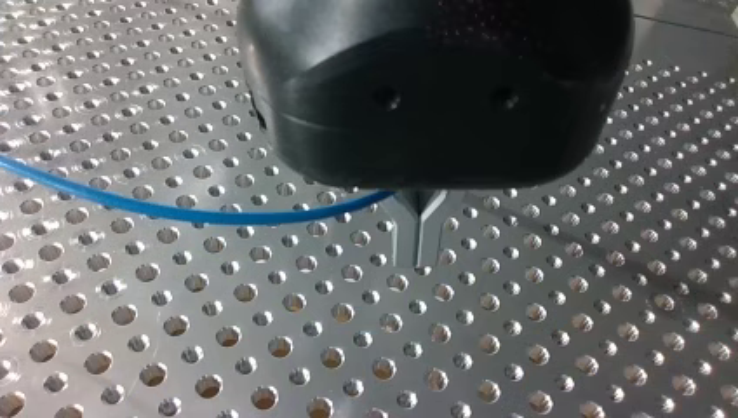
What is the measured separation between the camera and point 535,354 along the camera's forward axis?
20.8 centimetres

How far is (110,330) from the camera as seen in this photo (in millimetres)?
193

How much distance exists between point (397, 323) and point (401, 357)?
1.5 centimetres

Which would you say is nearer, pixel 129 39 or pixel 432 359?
pixel 432 359

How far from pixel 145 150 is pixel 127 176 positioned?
0.018m

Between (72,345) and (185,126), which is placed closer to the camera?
(72,345)

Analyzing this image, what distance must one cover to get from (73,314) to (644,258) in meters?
0.243

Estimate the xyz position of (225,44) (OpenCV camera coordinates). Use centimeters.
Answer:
(-8.9, -10.8, 31.6)

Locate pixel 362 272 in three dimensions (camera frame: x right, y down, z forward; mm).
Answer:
(-5, 20, 223)

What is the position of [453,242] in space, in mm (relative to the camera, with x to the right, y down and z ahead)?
(36, 8, 239)

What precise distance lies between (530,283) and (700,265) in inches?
3.46

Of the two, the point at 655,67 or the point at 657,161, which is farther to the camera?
the point at 655,67

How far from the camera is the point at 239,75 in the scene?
297 mm

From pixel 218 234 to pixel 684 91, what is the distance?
0.312m

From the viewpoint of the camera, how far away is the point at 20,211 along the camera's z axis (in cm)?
22.2

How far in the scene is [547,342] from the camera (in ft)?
0.696

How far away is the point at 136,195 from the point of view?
0.234 metres

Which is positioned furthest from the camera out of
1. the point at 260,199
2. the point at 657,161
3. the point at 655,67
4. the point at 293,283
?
the point at 655,67

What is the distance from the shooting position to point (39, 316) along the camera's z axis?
0.194m

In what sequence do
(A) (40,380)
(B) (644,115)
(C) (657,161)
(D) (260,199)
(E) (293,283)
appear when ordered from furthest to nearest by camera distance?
(B) (644,115), (C) (657,161), (D) (260,199), (E) (293,283), (A) (40,380)

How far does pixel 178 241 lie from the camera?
22.2cm

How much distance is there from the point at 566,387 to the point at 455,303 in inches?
2.04

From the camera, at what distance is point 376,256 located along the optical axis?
22.9cm
